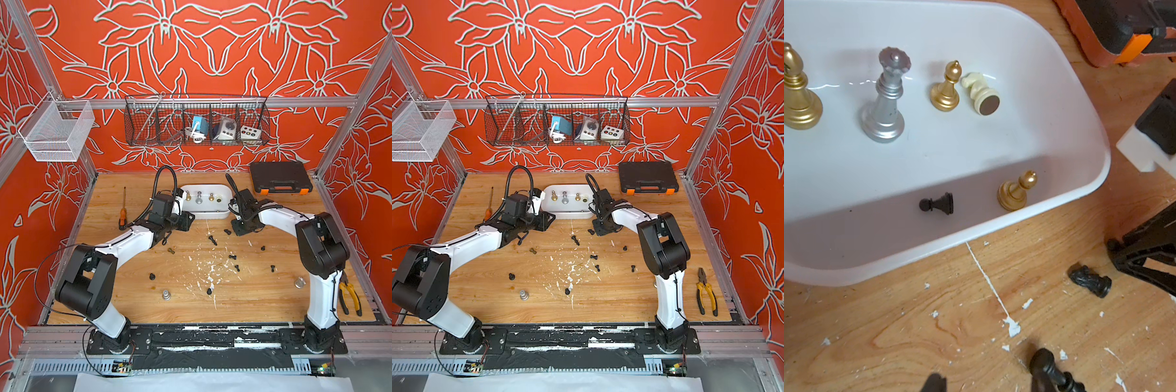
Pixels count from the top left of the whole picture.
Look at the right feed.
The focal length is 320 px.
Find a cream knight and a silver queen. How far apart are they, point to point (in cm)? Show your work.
Cream knight: pixel (979, 91), depth ≈ 27.8 cm
Silver queen: pixel (886, 98), depth ≈ 20.9 cm
Difference across the image ≈ 6.5 cm
Depth difference = 27.8 - 20.9 = 6.9 cm
Straight-line distance = sqrt(difference across the image^2 + depth difference^2) = sqrt(6.5^2 + 6.9^2) = 9.5 cm
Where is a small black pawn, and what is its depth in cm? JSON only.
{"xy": [937, 203], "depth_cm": 23.2}
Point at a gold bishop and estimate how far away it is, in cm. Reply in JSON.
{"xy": [795, 89], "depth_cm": 19.7}
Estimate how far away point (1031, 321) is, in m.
0.235
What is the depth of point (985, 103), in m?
0.277
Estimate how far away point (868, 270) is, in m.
0.144
